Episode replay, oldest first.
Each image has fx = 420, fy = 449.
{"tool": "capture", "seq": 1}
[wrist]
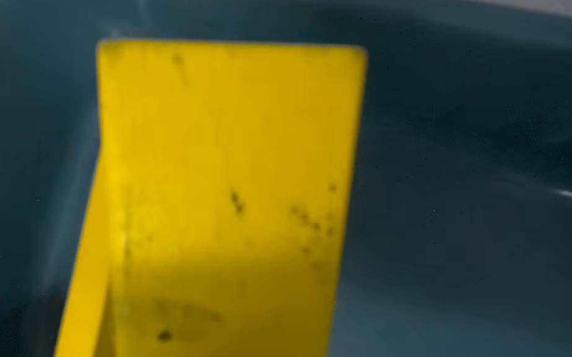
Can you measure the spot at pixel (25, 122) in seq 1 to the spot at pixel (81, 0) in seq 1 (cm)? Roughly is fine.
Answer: approx. 5 cm
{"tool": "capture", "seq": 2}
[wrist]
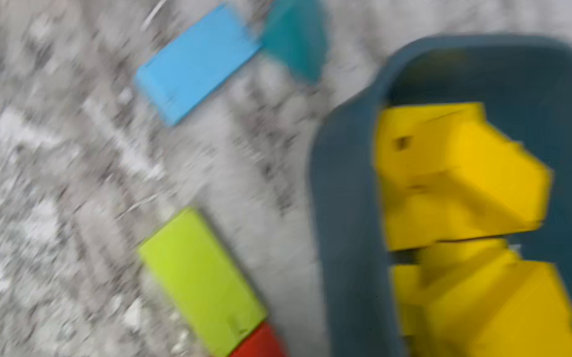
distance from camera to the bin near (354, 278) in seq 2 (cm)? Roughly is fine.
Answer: approx. 19 cm
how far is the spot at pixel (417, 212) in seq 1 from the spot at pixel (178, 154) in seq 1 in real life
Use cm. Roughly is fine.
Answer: approx. 11 cm
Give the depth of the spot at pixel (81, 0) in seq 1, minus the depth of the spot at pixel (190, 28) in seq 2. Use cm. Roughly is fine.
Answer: -8 cm
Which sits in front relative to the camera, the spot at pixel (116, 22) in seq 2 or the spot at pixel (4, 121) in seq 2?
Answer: the spot at pixel (4, 121) in seq 2
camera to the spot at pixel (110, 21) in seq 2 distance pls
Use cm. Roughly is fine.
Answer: approx. 19 cm
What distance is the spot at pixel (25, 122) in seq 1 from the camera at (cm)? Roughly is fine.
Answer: approx. 14 cm
